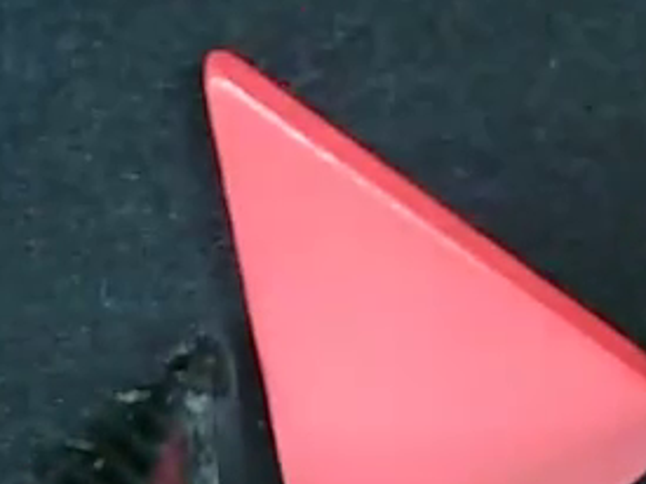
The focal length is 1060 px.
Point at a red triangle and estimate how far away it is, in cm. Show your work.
Position in the image: (414, 405)
Edge pixels: (266, 389), (605, 322)
Span in the image = √((605 - 266)² + (389 - 322)²) = 346 px
Real span ≈ 4.0 cm
Depth = focal length × real span / span in the image = 1060 × 4.0 / 346 = 12.3 cm
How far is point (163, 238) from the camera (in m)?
0.120
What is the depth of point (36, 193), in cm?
11.7
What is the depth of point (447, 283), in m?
0.119
